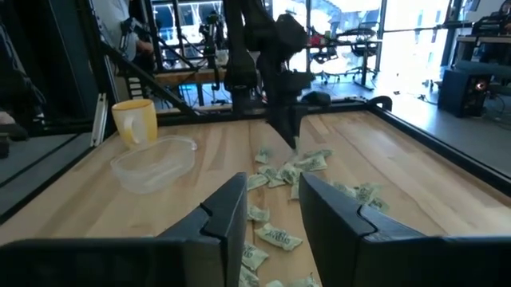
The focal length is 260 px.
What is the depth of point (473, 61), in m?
2.920
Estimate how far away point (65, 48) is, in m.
2.668
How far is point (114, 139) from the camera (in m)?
0.673
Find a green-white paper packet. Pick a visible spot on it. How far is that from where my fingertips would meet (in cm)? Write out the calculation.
Where the fingertips would meet: at (278, 186), depth ≈ 10.9 cm
Green-white paper packet: at (274, 235), depth ≈ 31.1 cm
Ahead = object depth - fingertip depth = 31.1 - 10.9 = 20.2 cm
Right of the fingertips ≈ 1.5 cm
Down from the fingertips ≈ 9.3 cm
Total distance = sqrt(ahead^2 + right^2 + down^2) = sqrt(20.2^2 + 1.5^2 + 9.3^2) = 22.3 cm
